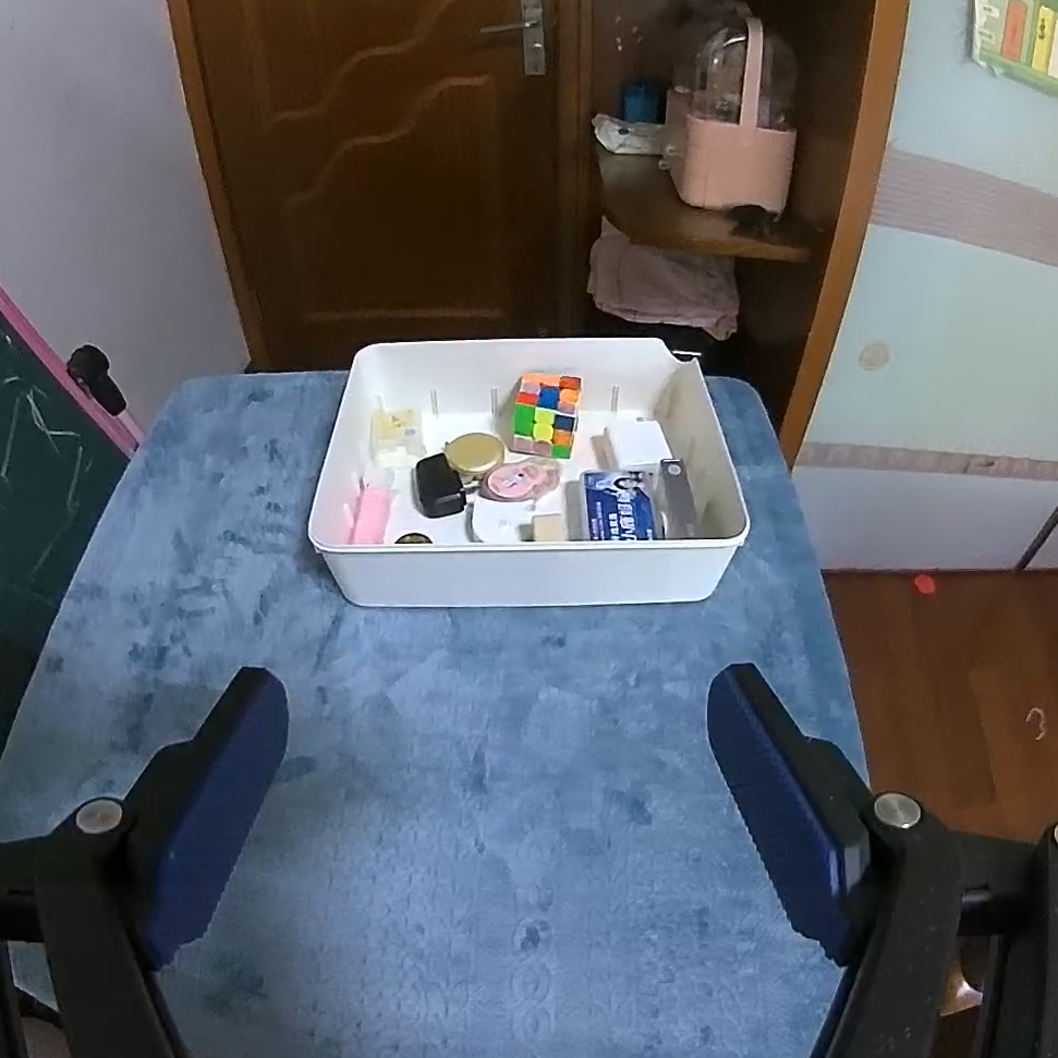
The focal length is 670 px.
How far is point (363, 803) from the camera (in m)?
0.402
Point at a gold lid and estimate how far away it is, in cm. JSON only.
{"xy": [475, 451], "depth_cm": 60.3}
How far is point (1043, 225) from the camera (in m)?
0.693
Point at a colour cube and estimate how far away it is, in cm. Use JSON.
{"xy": [547, 402], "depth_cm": 58.4}
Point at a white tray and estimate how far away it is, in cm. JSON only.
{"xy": [457, 382], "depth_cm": 63.1}
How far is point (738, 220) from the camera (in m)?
0.910
